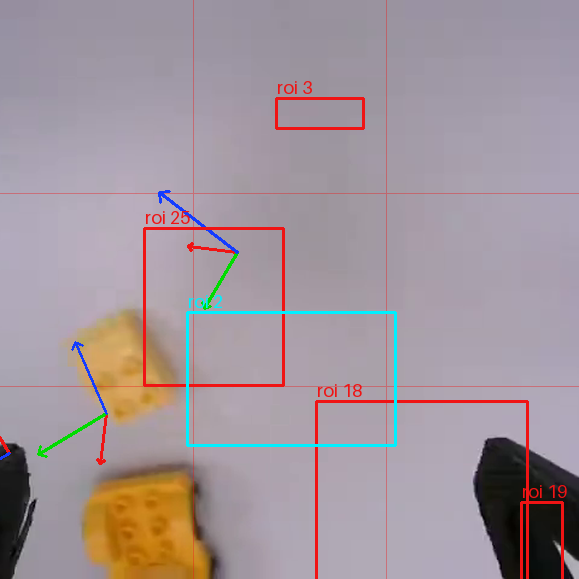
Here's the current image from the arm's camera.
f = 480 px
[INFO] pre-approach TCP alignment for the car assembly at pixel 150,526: left: 2.1 inches / down: 5.5 inches
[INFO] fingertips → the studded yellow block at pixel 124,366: 5.7 inches
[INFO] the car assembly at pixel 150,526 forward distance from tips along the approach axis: 3.7 inches
